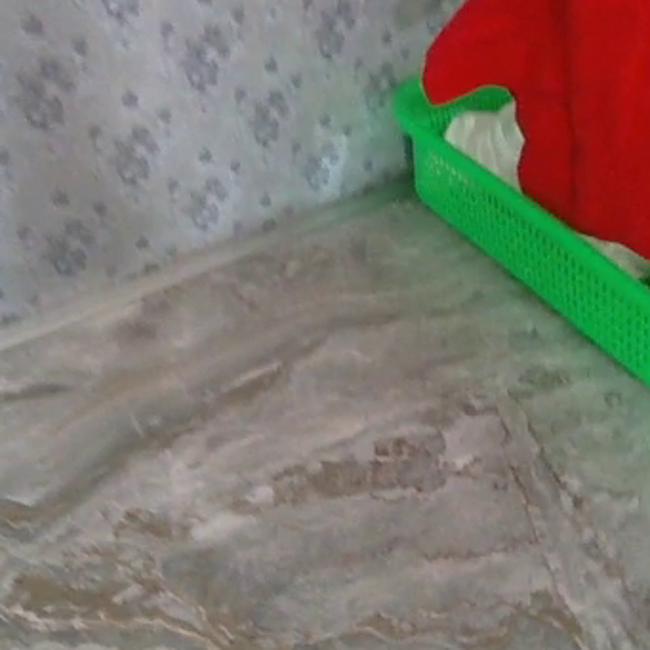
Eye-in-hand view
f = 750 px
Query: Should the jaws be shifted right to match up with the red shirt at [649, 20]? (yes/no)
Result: yes
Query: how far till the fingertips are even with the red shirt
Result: Depth-wise, along the approach, the red shirt lies in front of the fingers by 338 millimeters.
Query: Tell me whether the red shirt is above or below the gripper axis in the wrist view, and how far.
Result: In the eye-in-hand camera, the up/down gap between the gripper's aim and the red shirt is 12 millimeters up.
